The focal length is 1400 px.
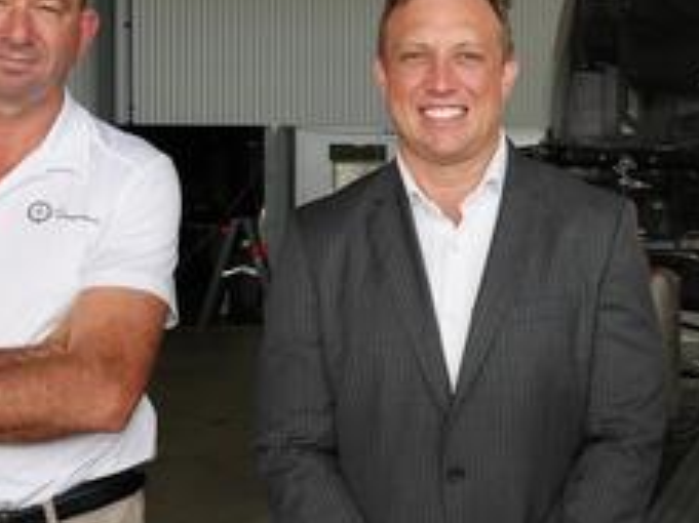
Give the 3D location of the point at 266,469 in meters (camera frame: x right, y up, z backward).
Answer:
(-0.09, -0.24, -1.64)

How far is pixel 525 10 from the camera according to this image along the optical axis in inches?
537

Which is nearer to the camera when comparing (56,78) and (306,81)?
(56,78)

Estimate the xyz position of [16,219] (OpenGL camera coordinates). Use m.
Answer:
(-0.42, 0.05, -1.90)

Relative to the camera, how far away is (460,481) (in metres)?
1.55

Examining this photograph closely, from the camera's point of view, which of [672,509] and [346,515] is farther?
[672,509]

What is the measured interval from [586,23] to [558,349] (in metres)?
3.13

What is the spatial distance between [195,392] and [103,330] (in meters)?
6.93

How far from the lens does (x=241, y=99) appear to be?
13.9 meters

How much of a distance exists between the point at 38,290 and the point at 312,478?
1.66 ft

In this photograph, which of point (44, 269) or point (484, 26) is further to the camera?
point (44, 269)

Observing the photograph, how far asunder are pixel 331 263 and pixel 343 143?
440 inches

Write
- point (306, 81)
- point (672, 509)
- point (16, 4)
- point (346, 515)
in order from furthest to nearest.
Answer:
point (306, 81) → point (672, 509) → point (16, 4) → point (346, 515)

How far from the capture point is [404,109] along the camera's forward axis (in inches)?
63.3

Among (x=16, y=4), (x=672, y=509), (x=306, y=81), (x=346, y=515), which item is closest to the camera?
(x=346, y=515)

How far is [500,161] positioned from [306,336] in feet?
1.01

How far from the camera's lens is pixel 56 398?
5.86 feet

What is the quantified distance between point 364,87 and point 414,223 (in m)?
12.3

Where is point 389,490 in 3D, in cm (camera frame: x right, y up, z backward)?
(5, -26, -158)

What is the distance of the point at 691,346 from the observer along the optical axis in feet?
23.9

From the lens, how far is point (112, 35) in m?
14.0

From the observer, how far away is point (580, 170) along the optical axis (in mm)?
4299

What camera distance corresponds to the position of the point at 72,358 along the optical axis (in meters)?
1.82
